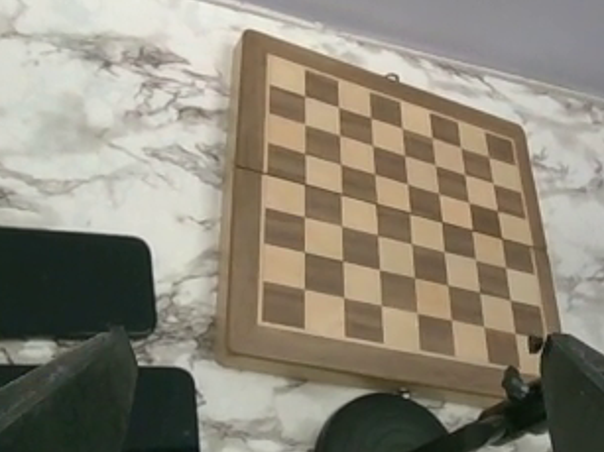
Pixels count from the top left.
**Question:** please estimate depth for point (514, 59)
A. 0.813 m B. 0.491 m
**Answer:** A

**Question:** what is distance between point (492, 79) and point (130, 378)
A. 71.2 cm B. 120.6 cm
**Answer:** A

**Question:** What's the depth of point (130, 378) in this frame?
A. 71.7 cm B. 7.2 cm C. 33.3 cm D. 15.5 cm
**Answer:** D

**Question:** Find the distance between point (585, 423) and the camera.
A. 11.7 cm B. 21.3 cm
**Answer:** A

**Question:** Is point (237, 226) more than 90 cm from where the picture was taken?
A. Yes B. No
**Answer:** B

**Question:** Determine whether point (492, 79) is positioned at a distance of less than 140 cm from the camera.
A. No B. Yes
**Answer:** B

